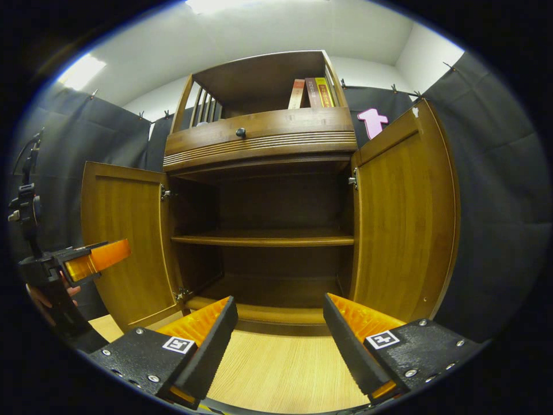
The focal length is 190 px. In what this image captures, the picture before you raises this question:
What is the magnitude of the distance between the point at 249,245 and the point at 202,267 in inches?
15.40

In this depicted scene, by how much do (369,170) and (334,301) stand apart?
29.5 cm

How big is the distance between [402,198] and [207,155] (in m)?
0.501

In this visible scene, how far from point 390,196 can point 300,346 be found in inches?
21.92

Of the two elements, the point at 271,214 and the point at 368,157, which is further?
the point at 271,214

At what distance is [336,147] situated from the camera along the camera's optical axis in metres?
0.422

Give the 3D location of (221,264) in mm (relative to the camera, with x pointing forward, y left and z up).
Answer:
(903, 291, -341)

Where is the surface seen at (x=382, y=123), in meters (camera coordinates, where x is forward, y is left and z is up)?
(0.873, -0.642, 0.584)

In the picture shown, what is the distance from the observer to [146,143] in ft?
3.980

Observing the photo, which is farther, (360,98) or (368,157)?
(360,98)

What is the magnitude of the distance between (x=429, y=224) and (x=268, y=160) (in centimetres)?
41.0

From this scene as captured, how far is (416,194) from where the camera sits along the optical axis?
6.96 inches

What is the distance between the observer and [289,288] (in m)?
0.751

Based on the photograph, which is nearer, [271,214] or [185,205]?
[185,205]

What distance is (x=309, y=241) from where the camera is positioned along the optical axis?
0.462 meters

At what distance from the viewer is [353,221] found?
0.456 m

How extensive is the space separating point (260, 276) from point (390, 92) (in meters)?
1.619

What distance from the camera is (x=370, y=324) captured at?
8.1 centimetres

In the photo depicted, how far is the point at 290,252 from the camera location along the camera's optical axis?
87.1 centimetres

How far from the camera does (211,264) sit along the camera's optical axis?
2.630 ft

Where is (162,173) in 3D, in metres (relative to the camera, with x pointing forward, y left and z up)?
(0.529, 0.384, 0.135)

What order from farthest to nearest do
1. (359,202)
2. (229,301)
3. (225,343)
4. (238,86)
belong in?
(238,86)
(359,202)
(229,301)
(225,343)

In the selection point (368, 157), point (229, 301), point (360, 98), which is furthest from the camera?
point (360, 98)
